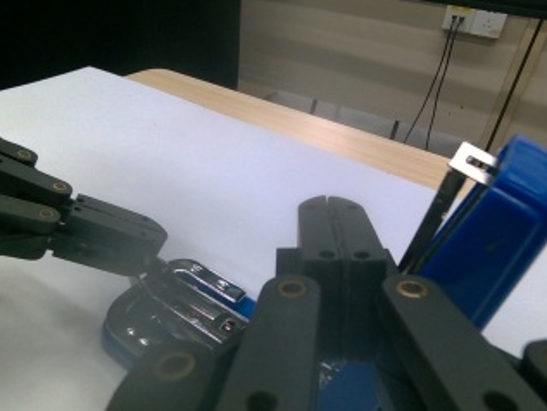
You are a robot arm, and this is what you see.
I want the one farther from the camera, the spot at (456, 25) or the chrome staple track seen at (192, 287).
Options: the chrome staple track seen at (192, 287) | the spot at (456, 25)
the spot at (456, 25)
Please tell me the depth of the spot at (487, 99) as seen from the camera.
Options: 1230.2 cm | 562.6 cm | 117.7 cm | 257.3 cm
117.7 cm
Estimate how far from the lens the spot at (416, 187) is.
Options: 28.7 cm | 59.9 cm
28.7 cm
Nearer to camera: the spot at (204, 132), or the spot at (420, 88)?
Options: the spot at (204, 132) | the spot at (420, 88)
the spot at (204, 132)
